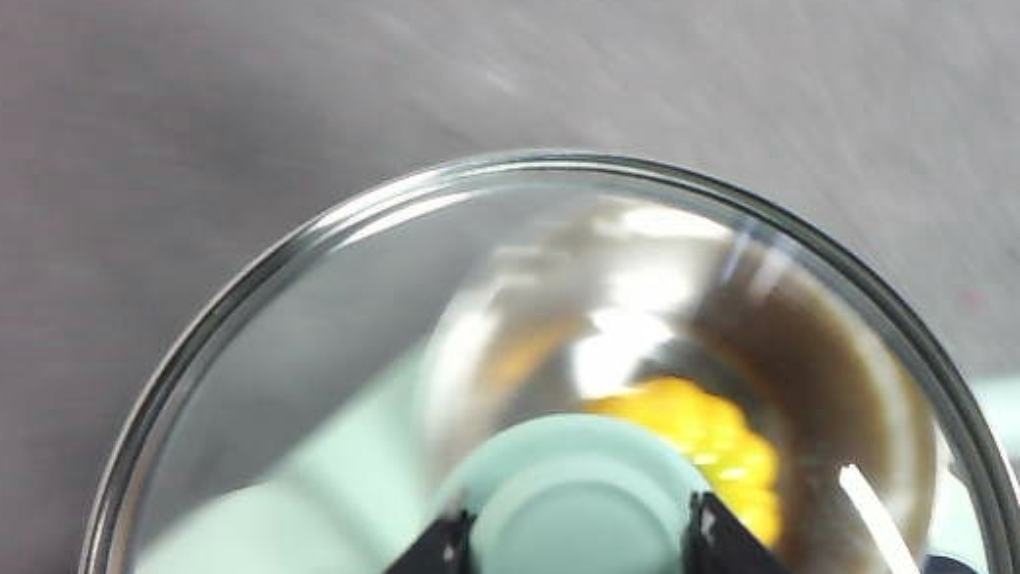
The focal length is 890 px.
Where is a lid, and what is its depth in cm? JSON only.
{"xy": [241, 467], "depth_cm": 37.8}
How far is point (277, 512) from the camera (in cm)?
29.3
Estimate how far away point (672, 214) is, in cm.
17.4
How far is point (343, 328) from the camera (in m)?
0.406
